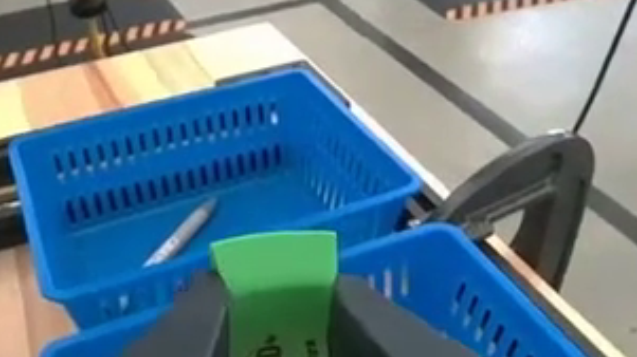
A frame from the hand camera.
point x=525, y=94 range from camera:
215.2 centimeters
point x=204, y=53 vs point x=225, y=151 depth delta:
14.2 centimeters
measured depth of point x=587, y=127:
199.9 centimeters
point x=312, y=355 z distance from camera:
10.8 centimeters
